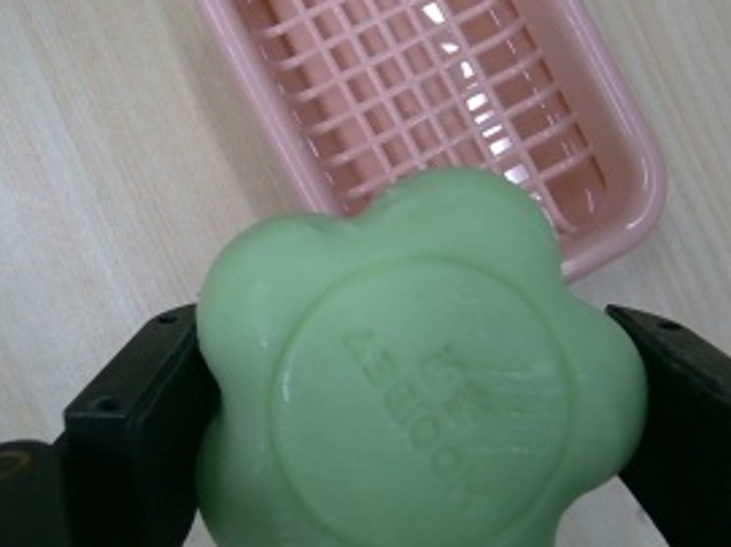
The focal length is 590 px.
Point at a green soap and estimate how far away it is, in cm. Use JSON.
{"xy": [432, 383], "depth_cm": 6.8}
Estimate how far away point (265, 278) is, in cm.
7.0
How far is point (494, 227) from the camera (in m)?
0.07
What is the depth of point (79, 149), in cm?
16.9
